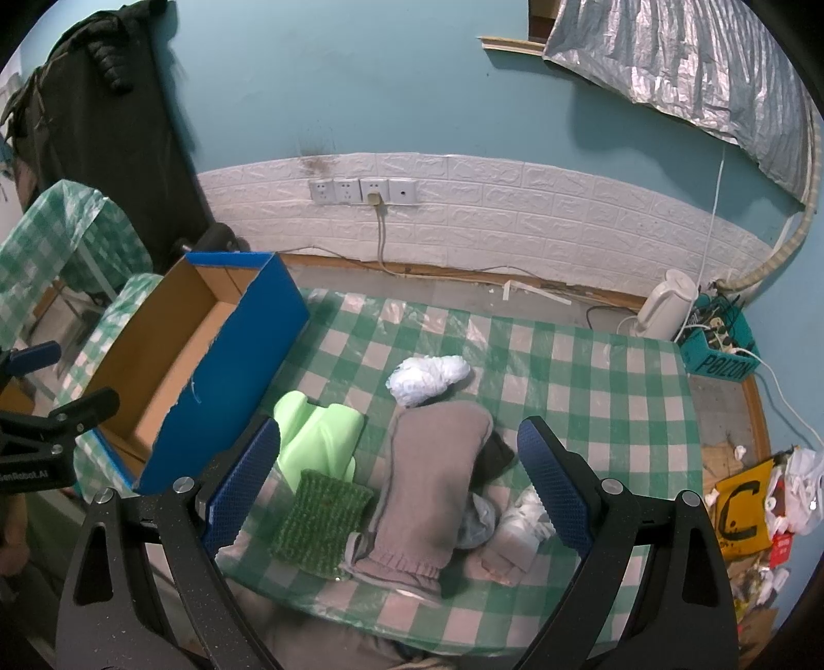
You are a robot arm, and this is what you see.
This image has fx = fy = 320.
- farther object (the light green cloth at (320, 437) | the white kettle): The white kettle
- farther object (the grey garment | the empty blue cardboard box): The empty blue cardboard box
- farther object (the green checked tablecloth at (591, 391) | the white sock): The green checked tablecloth
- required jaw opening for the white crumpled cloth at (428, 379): 48 mm
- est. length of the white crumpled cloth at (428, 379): 91 mm
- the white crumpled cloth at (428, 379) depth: 339 mm
